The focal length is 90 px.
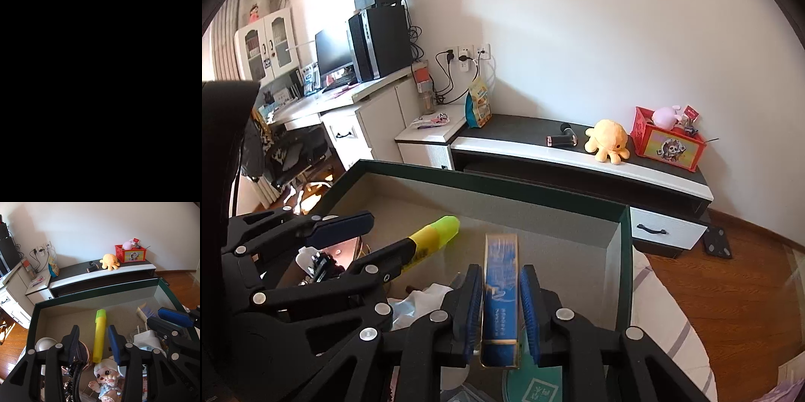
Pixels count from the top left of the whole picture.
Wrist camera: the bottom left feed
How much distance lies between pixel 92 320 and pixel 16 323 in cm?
159.7

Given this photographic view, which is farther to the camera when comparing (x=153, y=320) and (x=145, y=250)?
(x=145, y=250)

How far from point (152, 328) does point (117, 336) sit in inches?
2.16

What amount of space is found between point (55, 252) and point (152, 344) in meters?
1.186

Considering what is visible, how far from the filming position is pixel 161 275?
4.803ft

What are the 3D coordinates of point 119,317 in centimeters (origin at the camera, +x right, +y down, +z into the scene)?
(4.0, 3.1, 19.2)

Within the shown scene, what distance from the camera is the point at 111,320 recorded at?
0.189 metres

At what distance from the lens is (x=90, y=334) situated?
173 millimetres

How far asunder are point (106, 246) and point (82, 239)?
0.292m

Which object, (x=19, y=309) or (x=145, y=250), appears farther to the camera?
(x=145, y=250)

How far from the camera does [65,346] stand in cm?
7.3

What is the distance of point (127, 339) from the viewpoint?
0.161 metres

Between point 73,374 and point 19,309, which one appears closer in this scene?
point 73,374

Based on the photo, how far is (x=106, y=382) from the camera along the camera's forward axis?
0.251 ft

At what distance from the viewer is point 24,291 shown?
2.524 ft

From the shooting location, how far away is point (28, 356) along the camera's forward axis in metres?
0.051

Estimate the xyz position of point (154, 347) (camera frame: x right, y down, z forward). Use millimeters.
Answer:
(63, 51, 86)
